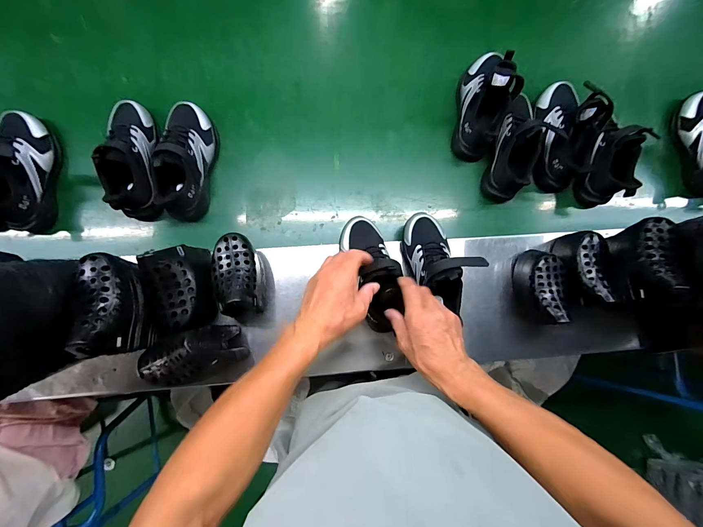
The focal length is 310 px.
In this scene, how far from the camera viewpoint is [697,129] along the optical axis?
24.38 inches

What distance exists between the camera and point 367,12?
62.4 cm

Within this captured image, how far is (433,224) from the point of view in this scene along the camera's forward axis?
1.822 feet

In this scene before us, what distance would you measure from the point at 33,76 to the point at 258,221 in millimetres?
496

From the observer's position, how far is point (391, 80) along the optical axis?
2.080ft

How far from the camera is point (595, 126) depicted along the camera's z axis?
56.7 cm

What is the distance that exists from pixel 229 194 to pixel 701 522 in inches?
72.07

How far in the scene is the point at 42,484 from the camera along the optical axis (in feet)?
2.254

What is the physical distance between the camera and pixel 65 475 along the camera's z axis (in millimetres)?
728

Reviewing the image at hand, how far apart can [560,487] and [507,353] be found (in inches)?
13.30

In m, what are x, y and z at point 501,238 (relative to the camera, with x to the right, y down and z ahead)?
(0.286, -0.049, 0.599)

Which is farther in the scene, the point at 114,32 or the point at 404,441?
the point at 114,32

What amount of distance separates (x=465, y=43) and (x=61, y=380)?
992 millimetres

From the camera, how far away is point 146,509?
0.273m

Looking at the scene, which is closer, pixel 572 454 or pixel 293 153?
pixel 572 454

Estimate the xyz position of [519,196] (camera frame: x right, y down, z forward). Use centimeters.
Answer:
(33.3, -13.2, 62.1)

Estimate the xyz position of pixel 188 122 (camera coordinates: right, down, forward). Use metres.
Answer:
(-0.285, -0.245, 0.546)

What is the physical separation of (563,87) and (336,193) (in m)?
0.486

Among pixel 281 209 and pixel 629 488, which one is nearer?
pixel 629 488

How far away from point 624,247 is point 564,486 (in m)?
0.418

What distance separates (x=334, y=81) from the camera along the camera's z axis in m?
0.620

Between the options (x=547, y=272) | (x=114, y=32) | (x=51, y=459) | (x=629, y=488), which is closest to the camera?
(x=629, y=488)

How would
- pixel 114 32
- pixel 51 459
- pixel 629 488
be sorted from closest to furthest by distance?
pixel 629 488, pixel 114 32, pixel 51 459
